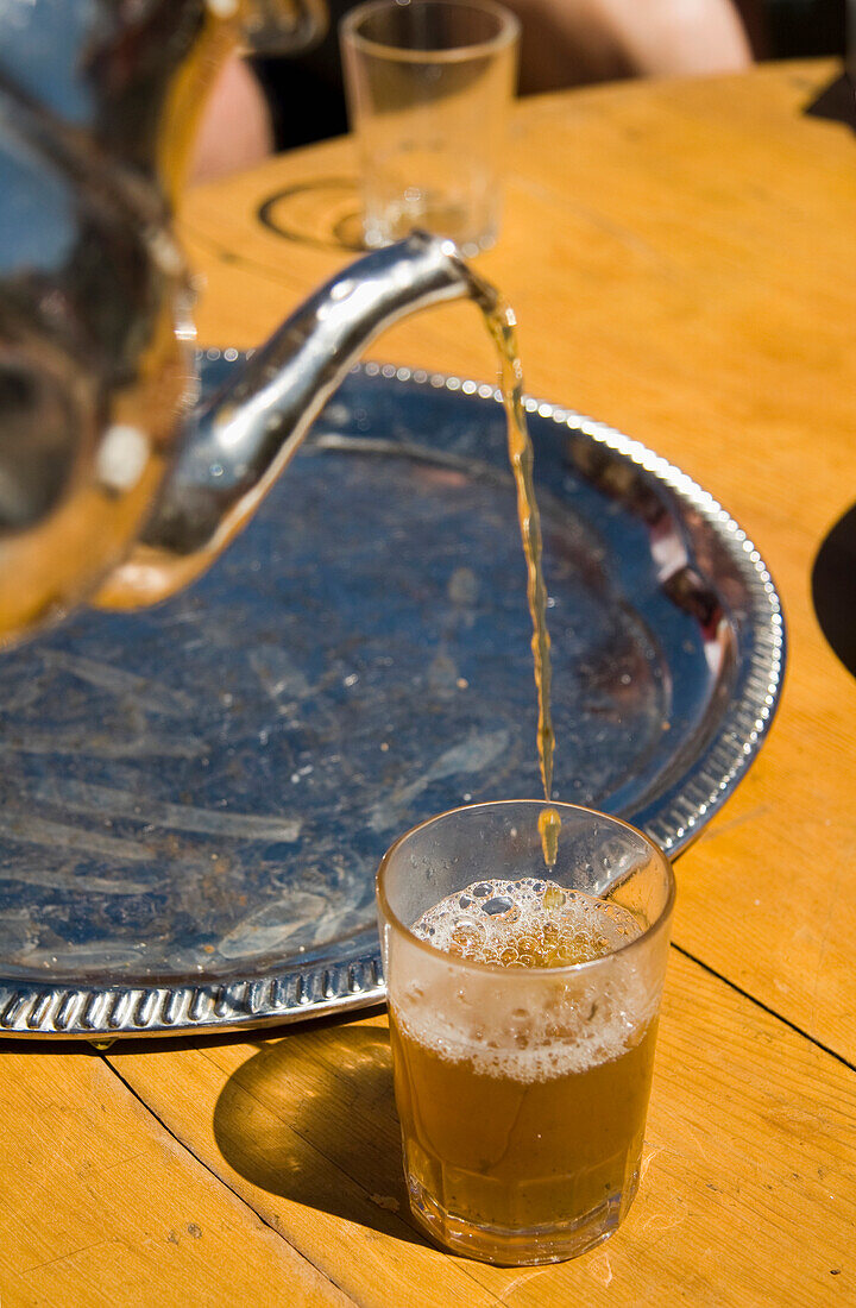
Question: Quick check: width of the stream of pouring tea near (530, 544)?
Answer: 0.4 cm

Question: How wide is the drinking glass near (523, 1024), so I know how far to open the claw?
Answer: 5.8 cm

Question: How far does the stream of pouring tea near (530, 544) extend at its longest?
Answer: 14.9 cm

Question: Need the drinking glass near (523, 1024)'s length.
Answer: 10.1 cm

